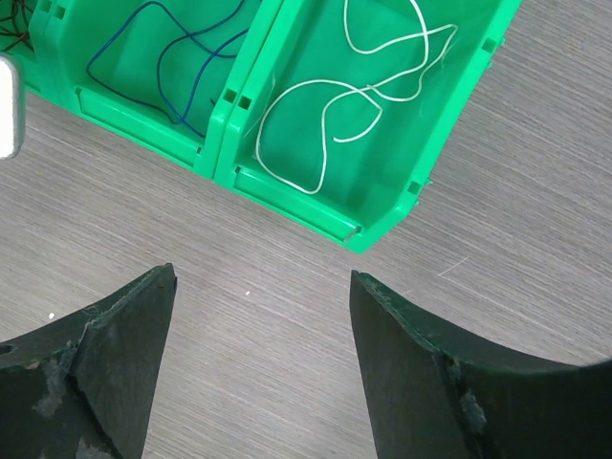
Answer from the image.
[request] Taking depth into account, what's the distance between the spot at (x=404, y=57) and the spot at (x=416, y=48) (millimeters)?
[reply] 10 mm.
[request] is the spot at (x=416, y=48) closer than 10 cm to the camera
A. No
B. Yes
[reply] A
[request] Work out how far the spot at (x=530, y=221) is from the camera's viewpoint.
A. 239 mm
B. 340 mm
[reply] B
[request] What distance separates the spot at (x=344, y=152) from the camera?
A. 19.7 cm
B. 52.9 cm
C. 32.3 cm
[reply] C
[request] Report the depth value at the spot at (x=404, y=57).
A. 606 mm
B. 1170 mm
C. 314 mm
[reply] C
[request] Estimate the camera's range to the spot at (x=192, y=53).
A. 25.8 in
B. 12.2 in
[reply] B
